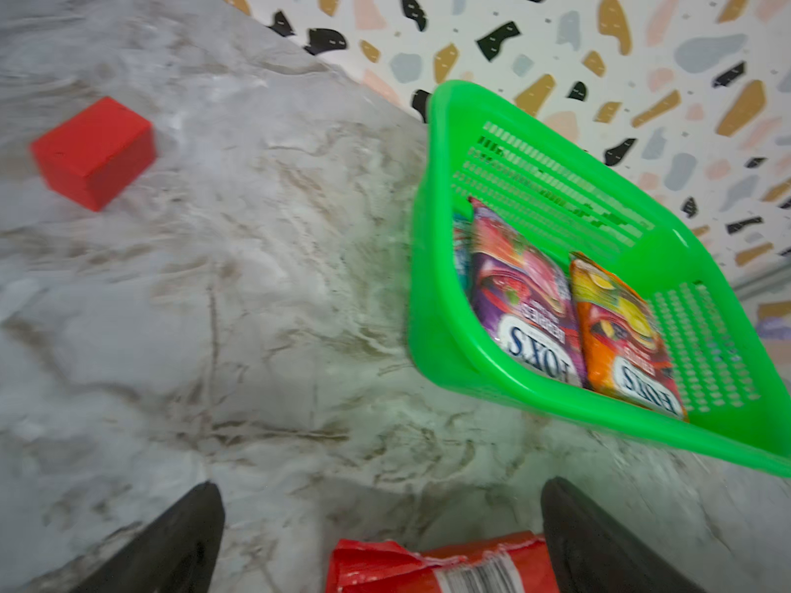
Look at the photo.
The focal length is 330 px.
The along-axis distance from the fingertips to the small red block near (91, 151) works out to 13.6cm.
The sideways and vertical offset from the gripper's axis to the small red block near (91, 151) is 15.7cm left and 7.8cm up.
